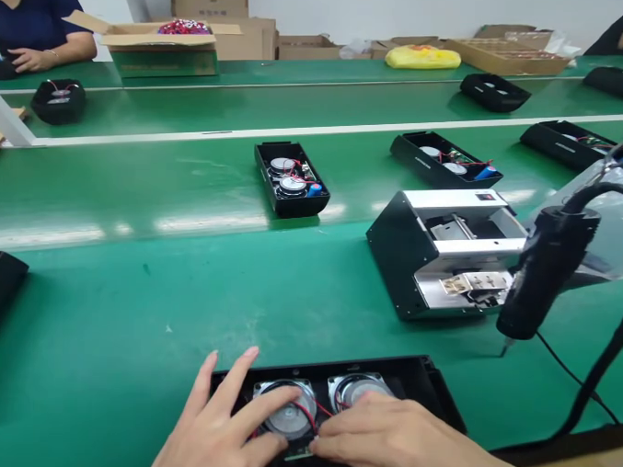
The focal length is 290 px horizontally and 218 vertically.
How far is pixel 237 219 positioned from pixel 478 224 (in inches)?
14.34

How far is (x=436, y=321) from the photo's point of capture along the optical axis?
1.370 ft

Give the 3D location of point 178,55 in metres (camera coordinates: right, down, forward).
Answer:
(-0.443, -0.791, 0.892)

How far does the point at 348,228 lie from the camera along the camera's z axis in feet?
1.74

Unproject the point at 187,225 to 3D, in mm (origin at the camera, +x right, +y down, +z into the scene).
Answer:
(-216, -19, 477)

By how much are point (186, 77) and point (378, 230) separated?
101.9cm

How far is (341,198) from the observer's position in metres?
0.62

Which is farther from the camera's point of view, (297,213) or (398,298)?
(297,213)

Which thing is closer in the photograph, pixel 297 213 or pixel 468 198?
pixel 468 198

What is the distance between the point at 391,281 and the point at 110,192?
54.4 cm

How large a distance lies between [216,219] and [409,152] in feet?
1.52

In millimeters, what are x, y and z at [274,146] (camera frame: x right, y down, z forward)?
(-77, -236, 582)

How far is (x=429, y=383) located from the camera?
30.7cm

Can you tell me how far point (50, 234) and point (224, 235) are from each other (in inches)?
11.41

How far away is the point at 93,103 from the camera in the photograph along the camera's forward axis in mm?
909

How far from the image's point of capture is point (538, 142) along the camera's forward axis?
828 millimetres

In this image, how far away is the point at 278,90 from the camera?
1.03 meters

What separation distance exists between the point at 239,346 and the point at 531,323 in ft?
1.07

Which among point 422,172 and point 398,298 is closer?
point 398,298

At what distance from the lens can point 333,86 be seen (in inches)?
42.15

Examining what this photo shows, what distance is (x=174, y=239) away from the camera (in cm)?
44.4

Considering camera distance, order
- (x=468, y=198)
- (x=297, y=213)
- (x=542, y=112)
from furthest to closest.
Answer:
(x=542, y=112) > (x=297, y=213) > (x=468, y=198)

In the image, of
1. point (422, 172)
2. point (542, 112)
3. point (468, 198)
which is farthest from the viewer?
point (542, 112)
